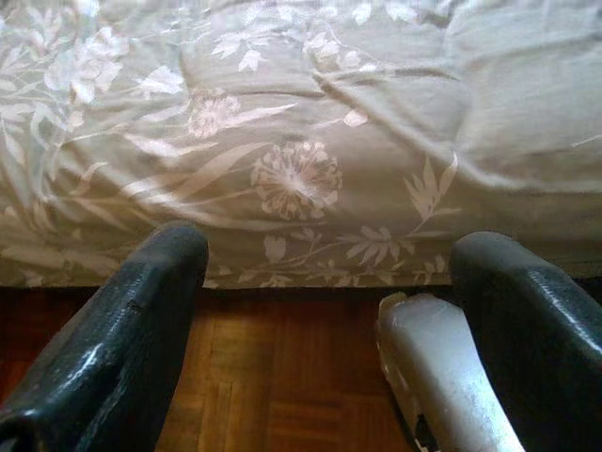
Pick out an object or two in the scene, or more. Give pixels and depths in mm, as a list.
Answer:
- grey floral bedspread [301, 140]: 280 mm
- wooden floor [272, 376]: 574 mm

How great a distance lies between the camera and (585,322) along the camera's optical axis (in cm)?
5.8

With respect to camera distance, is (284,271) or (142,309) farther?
(284,271)

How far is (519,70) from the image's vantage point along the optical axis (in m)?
0.267

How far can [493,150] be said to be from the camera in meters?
0.254

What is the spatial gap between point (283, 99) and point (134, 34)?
0.169 m

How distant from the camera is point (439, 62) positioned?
28.1cm

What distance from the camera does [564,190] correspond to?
249 mm

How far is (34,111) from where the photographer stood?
13.07 inches

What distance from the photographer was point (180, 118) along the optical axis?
0.997ft

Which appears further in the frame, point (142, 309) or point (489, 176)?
point (489, 176)

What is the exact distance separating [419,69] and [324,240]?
0.149 meters

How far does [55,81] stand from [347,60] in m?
0.261

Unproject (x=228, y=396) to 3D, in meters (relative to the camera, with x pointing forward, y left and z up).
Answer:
(0.579, 0.109, -0.268)

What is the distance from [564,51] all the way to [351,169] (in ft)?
0.571

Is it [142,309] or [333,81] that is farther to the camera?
[333,81]

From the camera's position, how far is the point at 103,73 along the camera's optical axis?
1.096 ft

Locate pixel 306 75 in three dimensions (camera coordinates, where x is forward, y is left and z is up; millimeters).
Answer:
(296, -5, 114)
